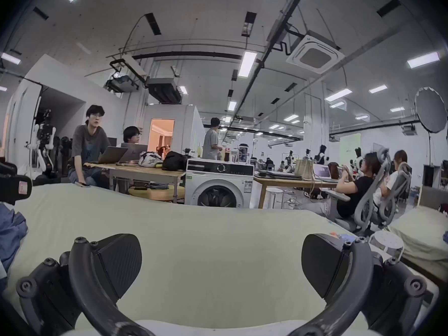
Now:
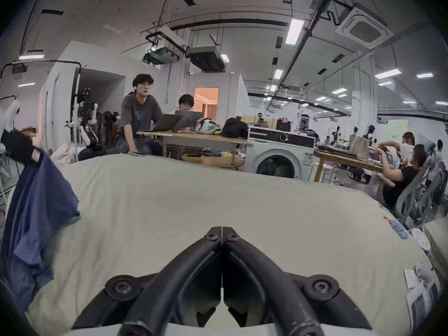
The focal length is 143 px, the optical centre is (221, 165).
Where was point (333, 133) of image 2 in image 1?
[286, 158]
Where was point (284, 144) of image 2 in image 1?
[222, 174]
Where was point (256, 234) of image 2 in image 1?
[163, 263]
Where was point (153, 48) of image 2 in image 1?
[116, 74]
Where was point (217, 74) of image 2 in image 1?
[173, 106]
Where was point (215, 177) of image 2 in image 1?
[147, 210]
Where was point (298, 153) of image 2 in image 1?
[237, 182]
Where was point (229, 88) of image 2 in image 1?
[184, 120]
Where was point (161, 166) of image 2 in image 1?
[104, 198]
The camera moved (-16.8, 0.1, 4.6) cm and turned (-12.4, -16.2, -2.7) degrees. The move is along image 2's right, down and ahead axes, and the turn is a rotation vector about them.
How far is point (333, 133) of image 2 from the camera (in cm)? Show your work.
Same point in image 1: (286, 158)
Lens distortion: too large to triangulate
Depth by eye ≈ 497.8 cm
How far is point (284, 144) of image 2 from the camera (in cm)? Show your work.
Same point in image 1: (222, 174)
Lens distortion: too large to triangulate
Depth by eye ≈ 110.2 cm
